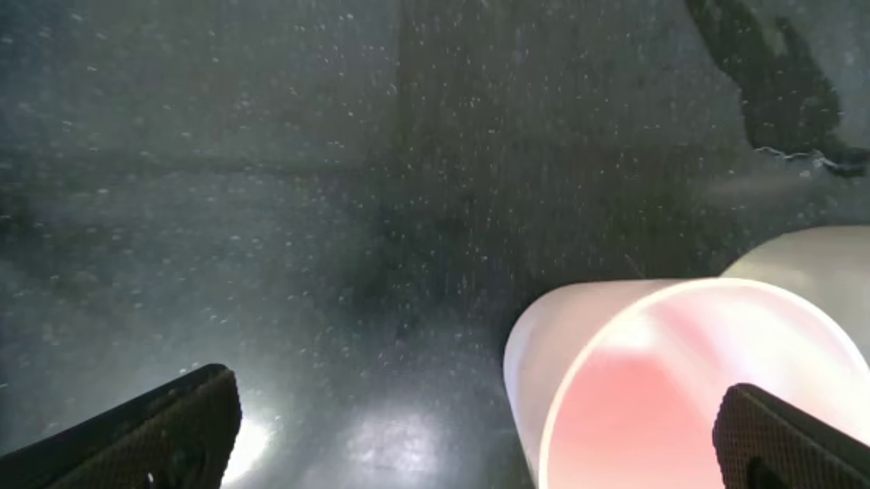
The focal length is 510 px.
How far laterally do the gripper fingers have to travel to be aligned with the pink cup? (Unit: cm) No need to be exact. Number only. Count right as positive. +6
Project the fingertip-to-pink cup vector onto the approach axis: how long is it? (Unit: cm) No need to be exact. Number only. 8
